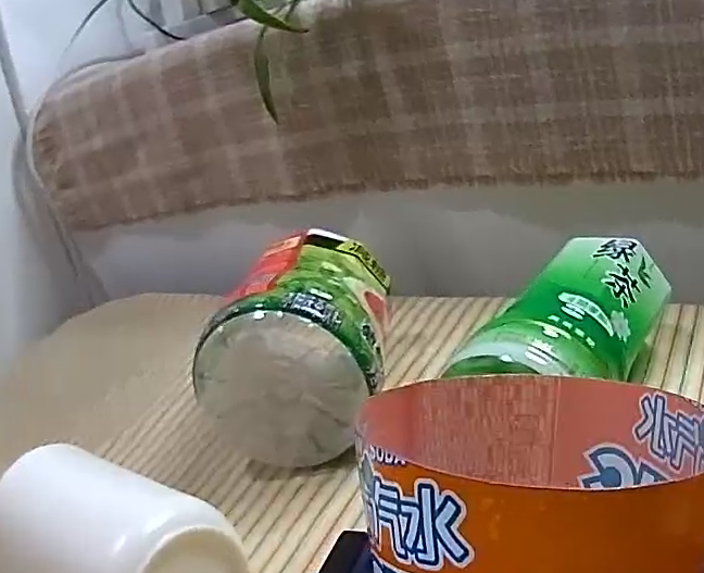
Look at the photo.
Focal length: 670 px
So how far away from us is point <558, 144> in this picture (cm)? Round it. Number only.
34
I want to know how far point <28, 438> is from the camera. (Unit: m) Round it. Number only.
0.40
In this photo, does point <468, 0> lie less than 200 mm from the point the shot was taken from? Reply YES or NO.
NO
